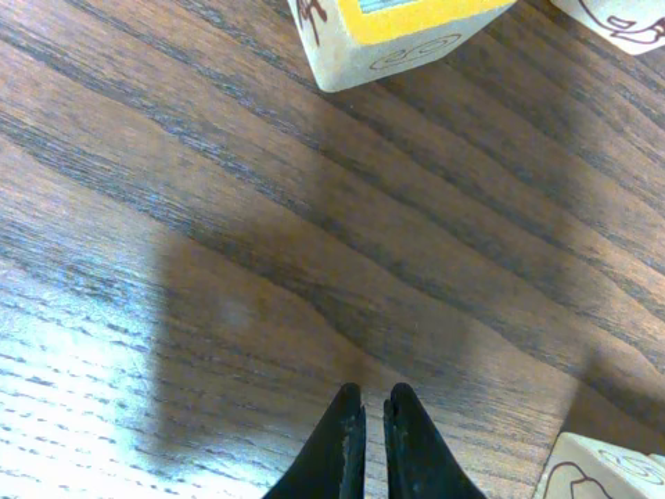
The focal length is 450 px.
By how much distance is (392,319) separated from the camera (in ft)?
0.333

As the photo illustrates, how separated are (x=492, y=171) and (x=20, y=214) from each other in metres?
0.096

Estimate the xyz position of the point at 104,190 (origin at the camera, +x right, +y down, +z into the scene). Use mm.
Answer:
(-43, -11, 90)

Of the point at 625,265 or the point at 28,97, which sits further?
the point at 625,265

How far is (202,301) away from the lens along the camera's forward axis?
0.310ft

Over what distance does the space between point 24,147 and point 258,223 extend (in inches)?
1.73

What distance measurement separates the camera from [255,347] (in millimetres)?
97

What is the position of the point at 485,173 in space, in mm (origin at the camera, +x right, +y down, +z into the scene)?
(36, -17, 101)

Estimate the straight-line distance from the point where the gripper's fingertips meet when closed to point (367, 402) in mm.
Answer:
8

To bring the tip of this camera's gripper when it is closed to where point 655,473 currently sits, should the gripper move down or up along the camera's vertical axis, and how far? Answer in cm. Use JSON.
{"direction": "down", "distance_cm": 2.0}

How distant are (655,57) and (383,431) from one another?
11.4cm

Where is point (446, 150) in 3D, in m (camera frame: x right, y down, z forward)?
(0.026, -0.022, 0.099)

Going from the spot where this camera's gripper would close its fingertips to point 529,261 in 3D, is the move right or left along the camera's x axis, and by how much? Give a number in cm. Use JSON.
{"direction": "right", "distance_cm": 4.0}

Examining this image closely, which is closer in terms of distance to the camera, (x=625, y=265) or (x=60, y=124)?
(x=60, y=124)

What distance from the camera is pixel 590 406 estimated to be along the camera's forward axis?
0.370 ft

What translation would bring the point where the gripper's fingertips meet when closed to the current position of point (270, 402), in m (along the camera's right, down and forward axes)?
(-0.021, 0.000, 0.004)

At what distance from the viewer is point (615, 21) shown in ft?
0.311

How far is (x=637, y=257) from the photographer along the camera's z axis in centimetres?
11.0

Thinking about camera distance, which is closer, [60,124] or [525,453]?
[60,124]

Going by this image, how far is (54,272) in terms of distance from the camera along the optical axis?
0.090 meters

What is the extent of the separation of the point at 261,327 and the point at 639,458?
0.103 metres

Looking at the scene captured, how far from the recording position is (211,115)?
91 millimetres

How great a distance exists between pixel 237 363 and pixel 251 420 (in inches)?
0.52

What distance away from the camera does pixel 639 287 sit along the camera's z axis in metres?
0.111

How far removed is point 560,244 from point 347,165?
0.185 feet
